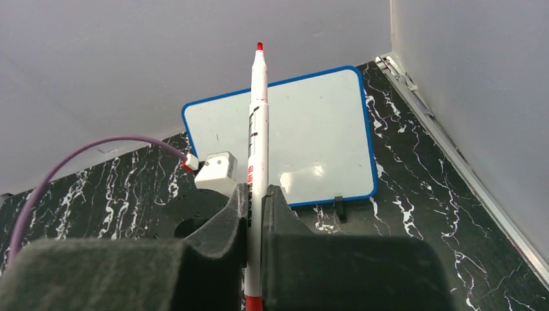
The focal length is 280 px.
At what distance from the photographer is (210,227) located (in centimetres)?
8.8

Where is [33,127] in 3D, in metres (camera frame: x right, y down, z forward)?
(-0.602, -0.076, 0.691)

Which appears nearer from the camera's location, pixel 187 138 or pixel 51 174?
pixel 187 138

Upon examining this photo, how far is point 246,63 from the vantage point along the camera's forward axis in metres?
0.648

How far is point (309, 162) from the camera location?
463 millimetres

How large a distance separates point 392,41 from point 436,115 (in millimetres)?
225

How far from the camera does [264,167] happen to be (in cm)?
13.3

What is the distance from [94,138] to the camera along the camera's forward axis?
29.23 inches

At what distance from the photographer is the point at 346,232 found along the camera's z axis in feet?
1.508

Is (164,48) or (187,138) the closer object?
(164,48)

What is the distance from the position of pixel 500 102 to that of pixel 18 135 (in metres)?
1.006

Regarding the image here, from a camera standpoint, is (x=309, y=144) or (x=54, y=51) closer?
(x=309, y=144)

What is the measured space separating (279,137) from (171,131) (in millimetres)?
408

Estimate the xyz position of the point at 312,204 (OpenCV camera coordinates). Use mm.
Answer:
(66, 82, 500)

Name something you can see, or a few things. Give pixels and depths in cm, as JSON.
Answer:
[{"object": "red-tipped marker", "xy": [257, 111], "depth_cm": 13.8}]

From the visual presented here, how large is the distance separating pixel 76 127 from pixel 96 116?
0.067 m

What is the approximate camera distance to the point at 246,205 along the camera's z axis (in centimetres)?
11.1

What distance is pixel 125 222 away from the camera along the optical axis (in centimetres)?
61.7
